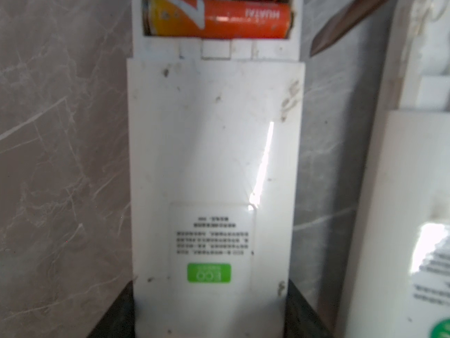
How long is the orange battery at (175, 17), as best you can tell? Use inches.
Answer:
1.8in
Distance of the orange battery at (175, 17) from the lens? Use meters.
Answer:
0.069m
